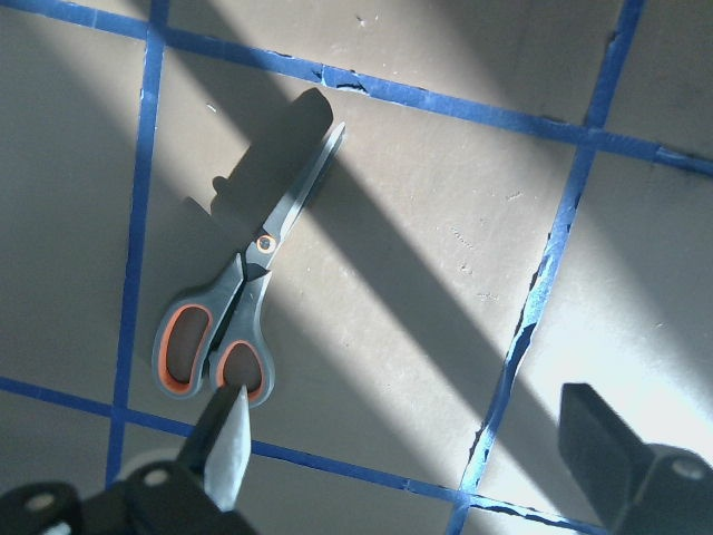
From the lens, the scissors at 212,323 is about 31cm away.
The scissors at 212,323 lies to the gripper's left.
